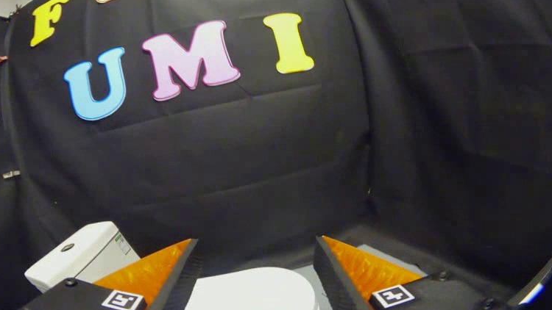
Prompt: What's farther from the viewpoint: point column 439, row 28 or point column 157, row 78?
Response: Point column 157, row 78 is the more distant one.

Prompt: Estimate the extra distance from the camera to point column 237, row 201 compared with point column 417, row 140. Roughly is fine.
Response: About 0.16 meters further away.

Prompt: How much more distant from the viewpoint is point column 265, row 256 than point column 449, row 78? Roughly is fine.
Response: Roughly 0.46 meters.

Prompt: What is the depth value of point column 269, row 82? Roughly is fine.
Response: About 0.88 meters.

